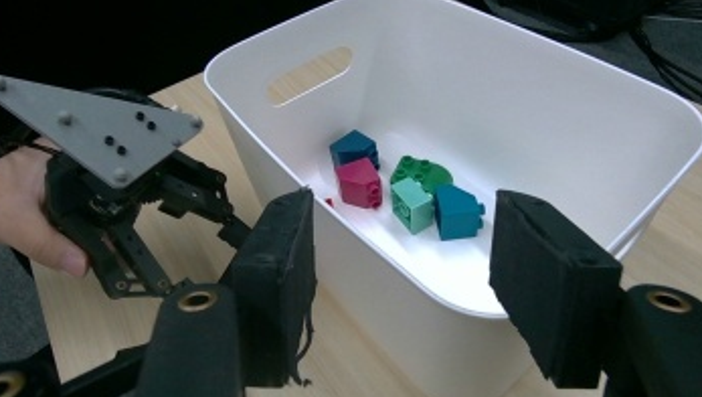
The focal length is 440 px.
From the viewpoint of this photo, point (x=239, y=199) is 41.3 centimeters away.
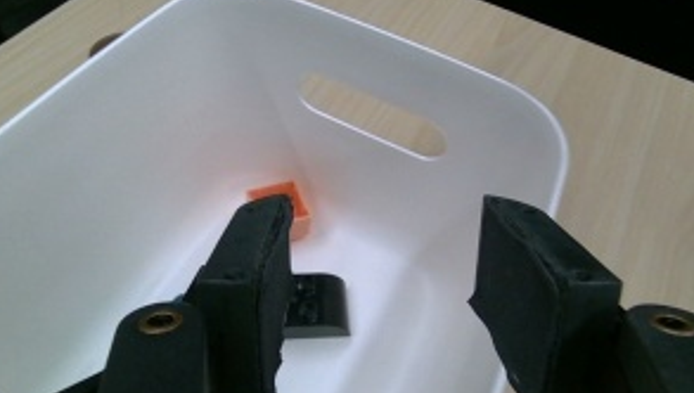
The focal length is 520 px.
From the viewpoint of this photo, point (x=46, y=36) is 42.9 centimeters away.
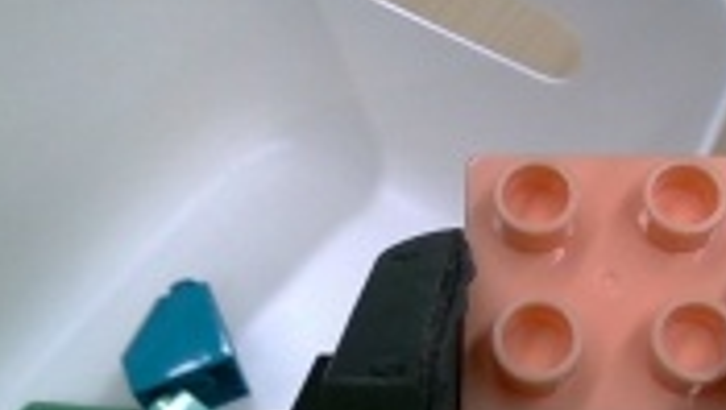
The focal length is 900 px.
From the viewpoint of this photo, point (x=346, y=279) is 33.7 centimeters away.
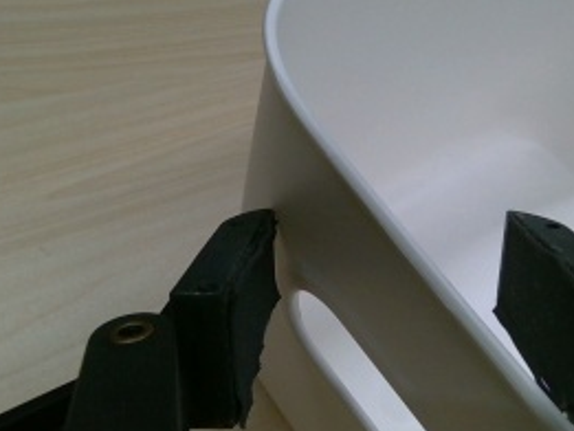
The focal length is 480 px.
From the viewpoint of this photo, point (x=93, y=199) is 23.0 centimeters away.
